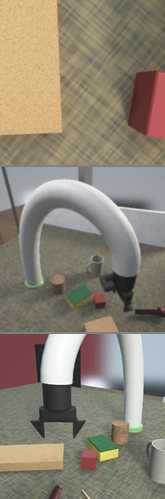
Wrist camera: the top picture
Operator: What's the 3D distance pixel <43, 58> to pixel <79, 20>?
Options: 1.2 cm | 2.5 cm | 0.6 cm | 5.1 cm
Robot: 5.1 cm
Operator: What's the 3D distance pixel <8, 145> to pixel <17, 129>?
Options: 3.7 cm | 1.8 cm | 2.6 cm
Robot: 3.7 cm
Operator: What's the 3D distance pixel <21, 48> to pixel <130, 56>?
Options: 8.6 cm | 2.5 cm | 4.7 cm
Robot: 8.6 cm
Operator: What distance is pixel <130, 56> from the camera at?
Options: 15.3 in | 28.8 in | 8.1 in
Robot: 8.1 in
